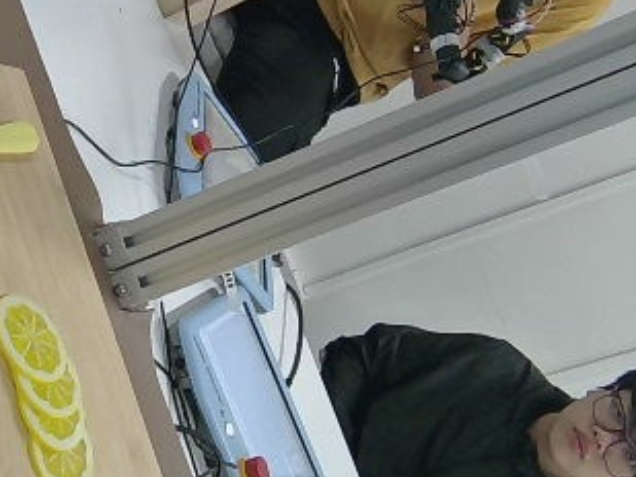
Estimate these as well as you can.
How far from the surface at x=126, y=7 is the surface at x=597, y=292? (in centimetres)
about 165.5 centimetres
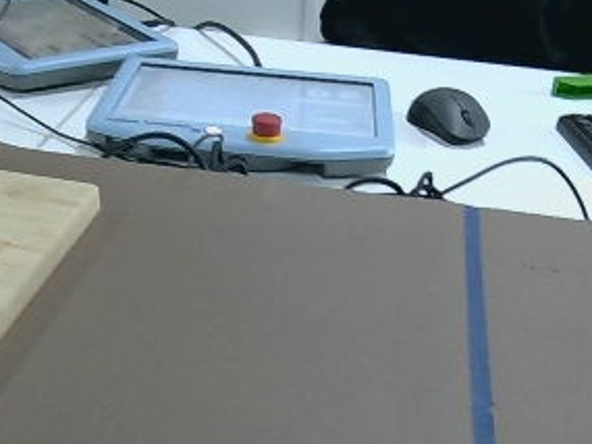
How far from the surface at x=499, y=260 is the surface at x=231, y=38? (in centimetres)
about 78.1 centimetres
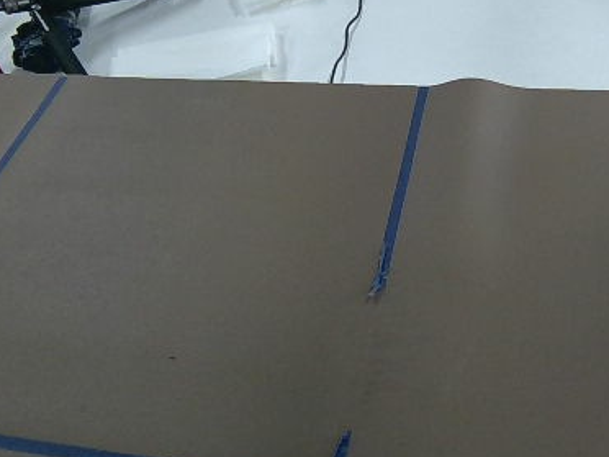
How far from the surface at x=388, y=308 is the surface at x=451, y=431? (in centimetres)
about 10.9 centimetres
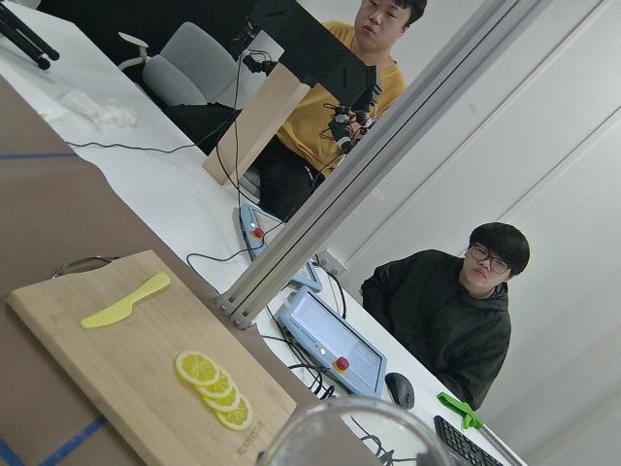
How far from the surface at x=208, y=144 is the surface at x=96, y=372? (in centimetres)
about 120.0 centimetres
